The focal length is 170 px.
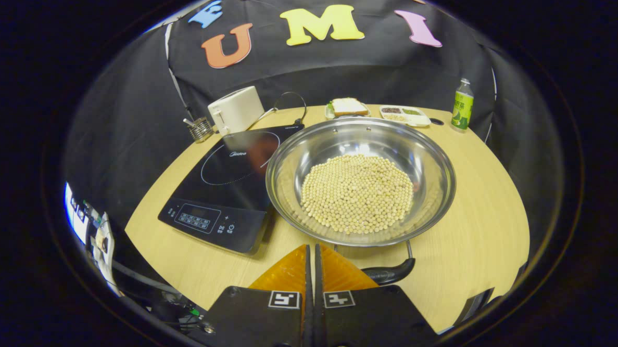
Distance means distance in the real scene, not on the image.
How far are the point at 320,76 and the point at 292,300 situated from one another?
0.828 meters

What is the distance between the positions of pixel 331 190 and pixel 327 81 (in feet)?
2.136

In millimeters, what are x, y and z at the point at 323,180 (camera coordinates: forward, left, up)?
(287, -24, -13)

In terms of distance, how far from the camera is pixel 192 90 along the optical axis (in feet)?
2.182

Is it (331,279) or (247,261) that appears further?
(247,261)

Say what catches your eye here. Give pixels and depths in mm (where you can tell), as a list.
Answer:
- black induction cooktop [225, 172]: 316 mm
- divided tray [403, 113]: 464 mm
- wooden table [475, 214]
- steel pot [335, 141]: 322 mm
- green bottle [462, 104]
- small wire holder [200, 129]

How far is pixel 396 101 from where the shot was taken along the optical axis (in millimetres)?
657

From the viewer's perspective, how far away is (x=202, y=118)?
0.592 m

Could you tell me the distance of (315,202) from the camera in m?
0.256

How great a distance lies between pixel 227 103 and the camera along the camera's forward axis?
18.49 inches

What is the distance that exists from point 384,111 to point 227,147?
50.6cm

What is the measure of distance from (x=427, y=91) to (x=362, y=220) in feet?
2.618

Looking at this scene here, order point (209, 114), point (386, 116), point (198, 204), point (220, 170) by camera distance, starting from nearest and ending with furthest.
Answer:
point (198, 204) < point (220, 170) < point (386, 116) < point (209, 114)

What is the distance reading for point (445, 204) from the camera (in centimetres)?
15.3

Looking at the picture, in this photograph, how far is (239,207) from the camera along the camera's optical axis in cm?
24.0

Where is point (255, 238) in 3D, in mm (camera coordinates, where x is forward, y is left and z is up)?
(197, 70, -95)

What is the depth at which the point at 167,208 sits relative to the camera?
0.852 ft

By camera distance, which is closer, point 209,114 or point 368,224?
point 368,224
